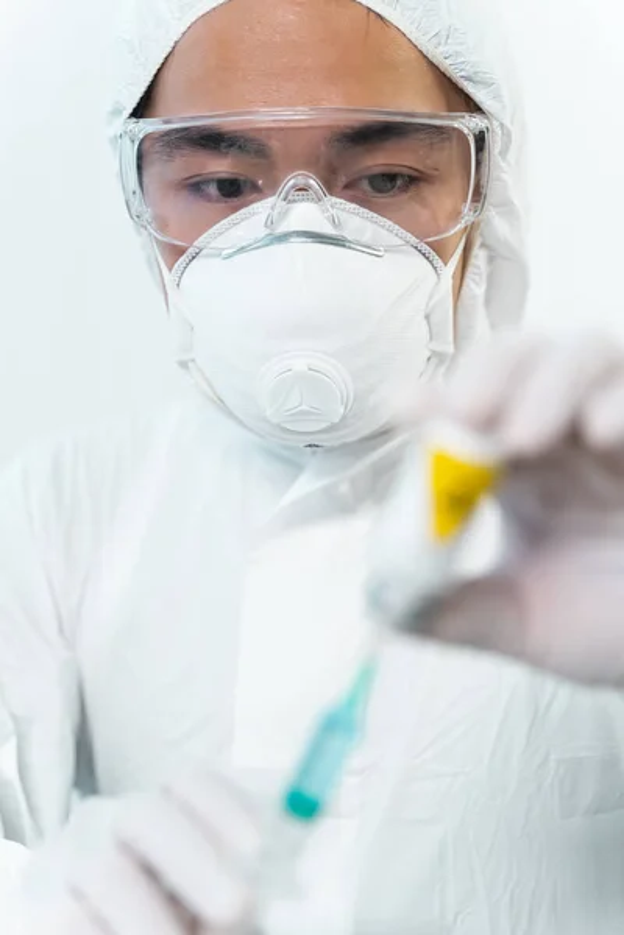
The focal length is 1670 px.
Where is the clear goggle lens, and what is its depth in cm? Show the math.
Pixel: (309, 145)
Edges: (122, 167), (487, 164)
Span in the image = √((487 - 122)² + (167 - 164)²) = 365 px
Actual span ≈ 15.7 cm
Depth = focal length · actual span / span in the image = 1670 · 15.7 / 365 = 71.8 cm
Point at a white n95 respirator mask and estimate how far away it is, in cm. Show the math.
Pixel: (312, 320)
Edges: (169, 304), (450, 332)
Span in the image = √((450 - 169)² + (332 - 304)²) = 282 px
Actual span ≈ 11.9 cm
Depth = focal length · actual span / span in the image = 1670 · 11.9 / 282 = 70.5 cm
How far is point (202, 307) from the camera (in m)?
0.720
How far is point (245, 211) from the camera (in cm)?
71.3
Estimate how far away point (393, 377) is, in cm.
71.0
